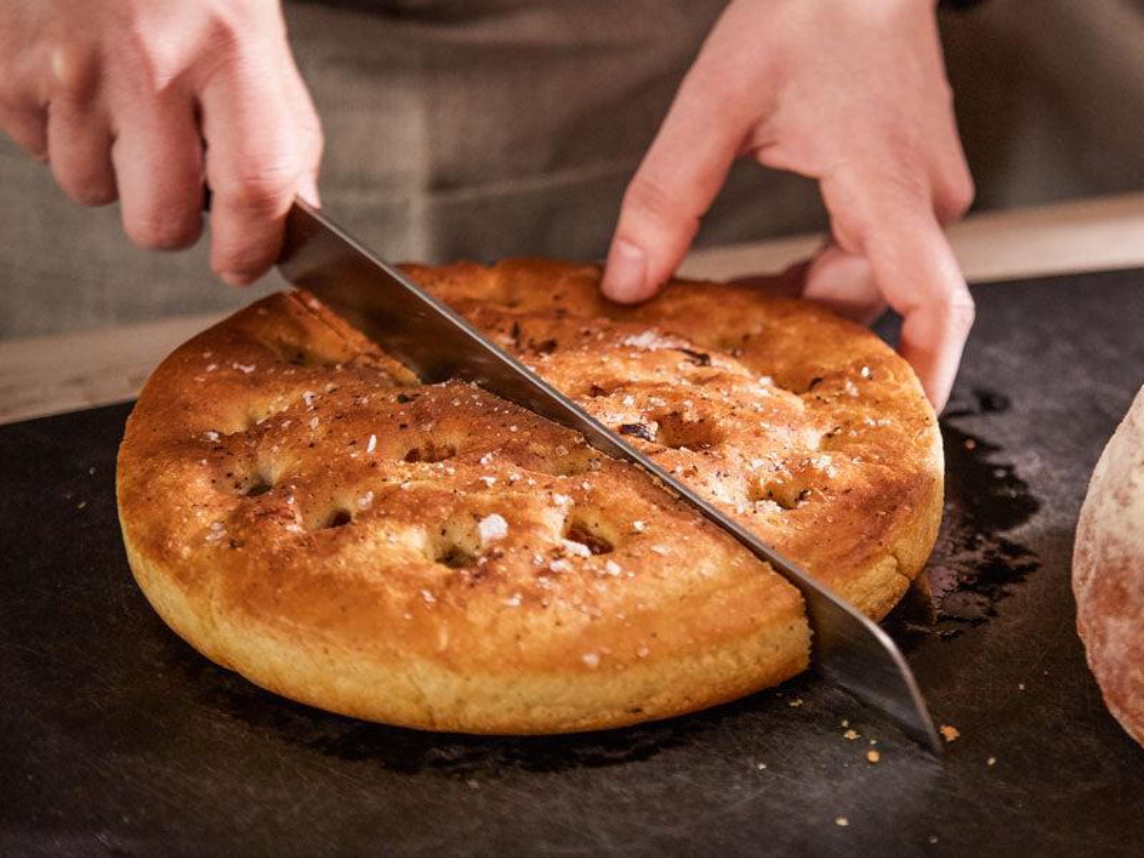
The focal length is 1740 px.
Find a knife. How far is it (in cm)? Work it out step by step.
Position in the image: (518, 383)
Edge pixels: (289, 223), (935, 732)
Size in the image = sqrt((935 - 289)^2 + (732 - 223)^2) = 822 px
True size: about 22.6 cm
Distance from the camera = focal length * true size / size in the image = 1740 * 22.6 / 822 = 47.8 cm
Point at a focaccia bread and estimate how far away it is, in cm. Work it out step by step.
Position in the image: (518, 501)
Edge pixels: (123, 524), (941, 478)
Size in the image = sqrt((941 - 123)^2 + (524 - 478)^2) = 819 px
True size: about 20.4 cm
Distance from the camera = focal length * true size / size in the image = 1740 * 20.4 / 819 = 43.3 cm
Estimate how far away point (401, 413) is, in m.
0.462
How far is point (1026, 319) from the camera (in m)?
0.608
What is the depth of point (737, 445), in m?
0.453
